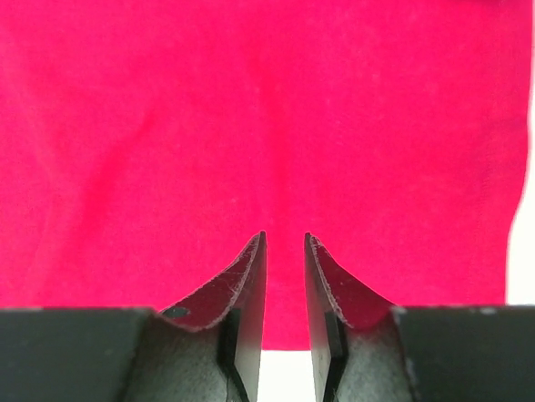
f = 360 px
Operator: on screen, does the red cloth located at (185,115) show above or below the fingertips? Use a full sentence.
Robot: The red cloth located at (185,115) appears above the fingertips in the photo.
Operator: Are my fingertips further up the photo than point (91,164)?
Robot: No.
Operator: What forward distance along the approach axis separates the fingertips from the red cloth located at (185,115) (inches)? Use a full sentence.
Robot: To be level with the red cloth located at (185,115), the gripper must still advance 3.8in.
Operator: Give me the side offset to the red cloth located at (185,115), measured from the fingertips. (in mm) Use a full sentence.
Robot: The arm's lateral step to align the jaws with the red cloth located at (185,115) is 61mm to the left.
